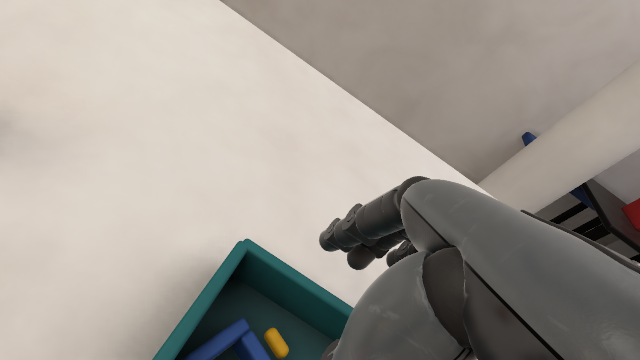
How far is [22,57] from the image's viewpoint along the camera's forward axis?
312mm

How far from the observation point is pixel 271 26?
7.697 ft

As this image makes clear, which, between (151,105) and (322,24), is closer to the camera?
(151,105)

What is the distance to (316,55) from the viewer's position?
7.745 feet

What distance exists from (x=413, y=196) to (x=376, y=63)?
2325 millimetres

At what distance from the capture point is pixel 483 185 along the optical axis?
1.69 metres

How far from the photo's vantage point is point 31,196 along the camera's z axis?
0.784 ft

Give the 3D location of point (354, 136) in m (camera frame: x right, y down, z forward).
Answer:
(0.057, -0.072, 0.531)

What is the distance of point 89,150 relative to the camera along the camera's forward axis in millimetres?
285

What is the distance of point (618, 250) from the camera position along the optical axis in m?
2.26

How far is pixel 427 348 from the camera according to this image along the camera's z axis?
0.08 m

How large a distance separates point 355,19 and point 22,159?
2.22m

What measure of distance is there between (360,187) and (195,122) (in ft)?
0.75

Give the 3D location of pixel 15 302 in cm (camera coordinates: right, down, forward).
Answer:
(-18.7, 7.5, 19.8)

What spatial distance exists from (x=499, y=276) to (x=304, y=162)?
36.5 centimetres

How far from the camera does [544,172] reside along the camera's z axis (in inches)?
57.01

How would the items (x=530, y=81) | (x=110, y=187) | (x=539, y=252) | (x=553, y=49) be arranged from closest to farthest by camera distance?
(x=539, y=252) < (x=110, y=187) < (x=553, y=49) < (x=530, y=81)

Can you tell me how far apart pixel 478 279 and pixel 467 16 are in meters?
2.30

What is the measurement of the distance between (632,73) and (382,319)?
1712 millimetres

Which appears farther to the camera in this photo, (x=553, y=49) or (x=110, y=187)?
(x=553, y=49)

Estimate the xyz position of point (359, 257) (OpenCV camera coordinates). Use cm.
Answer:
(2.5, 5.0, 20.7)

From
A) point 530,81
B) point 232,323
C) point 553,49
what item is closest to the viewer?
point 232,323
